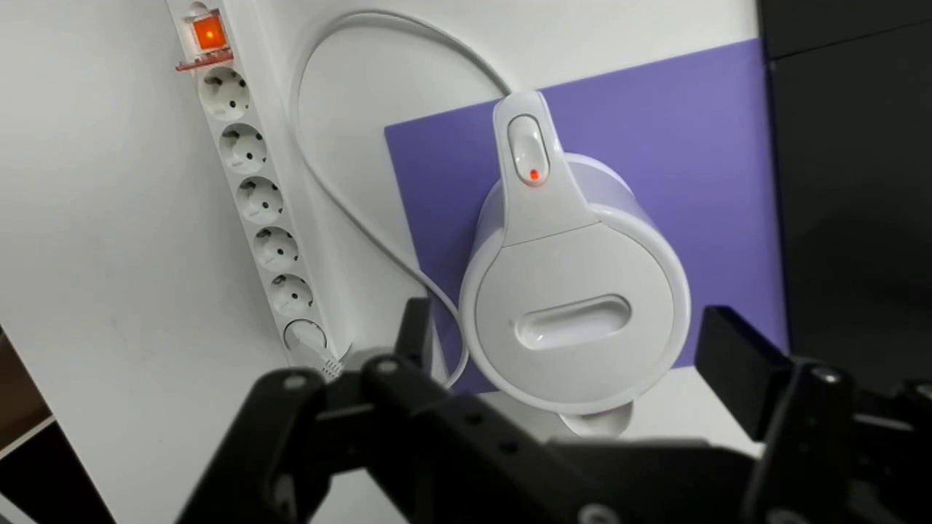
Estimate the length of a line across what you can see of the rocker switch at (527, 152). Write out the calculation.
Real size ~ 3.6 cm
Opposite edges: (518, 116), (537, 185)
Size in the image = sqrt((537 - 518)**2 + (185 - 116)**2) = 72 px
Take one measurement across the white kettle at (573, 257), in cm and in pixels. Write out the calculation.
Real size ~ 11.0 cm
Opposite edges: (477, 240), (686, 279)
Size in the image = sqrt((686 - 477)**2 + (279 - 240)**2) = 213 px
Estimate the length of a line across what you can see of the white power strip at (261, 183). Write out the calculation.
Real size ~ 6.2 cm
Opposite edges: (232, 194), (305, 169)
Size in the image = sqrt((305 - 232)**2 + (194 - 169)**2) = 77 px
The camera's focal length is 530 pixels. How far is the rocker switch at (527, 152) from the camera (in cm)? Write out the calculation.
Distance from the camera = focal length * real size / size in the image = 530 * 3.6 / 72 = 26.5 cm
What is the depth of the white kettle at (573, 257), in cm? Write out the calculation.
Distance from the camera = focal length * real size / size in the image = 530 * 11.0 / 213 = 27.4 cm
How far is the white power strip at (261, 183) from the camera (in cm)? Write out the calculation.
Distance from the camera = focal length * real size / size in the image = 530 * 6.2 / 77 = 42.7 cm
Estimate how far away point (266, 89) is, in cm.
42.6
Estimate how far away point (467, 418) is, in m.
0.093
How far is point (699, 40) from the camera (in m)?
0.392
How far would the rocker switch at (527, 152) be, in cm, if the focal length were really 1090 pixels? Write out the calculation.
Distance from the camera = focal length * real size / size in the image = 1090 * 3.6 / 72 = 54.5 cm
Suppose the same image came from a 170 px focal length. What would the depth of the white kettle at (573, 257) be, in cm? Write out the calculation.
Distance from the camera = focal length * real size / size in the image = 170 * 11.0 / 213 = 8.8 cm
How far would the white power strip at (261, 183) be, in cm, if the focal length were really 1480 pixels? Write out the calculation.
Distance from the camera = focal length * real size / size in the image = 1480 * 6.2 / 77 = 119.2 cm
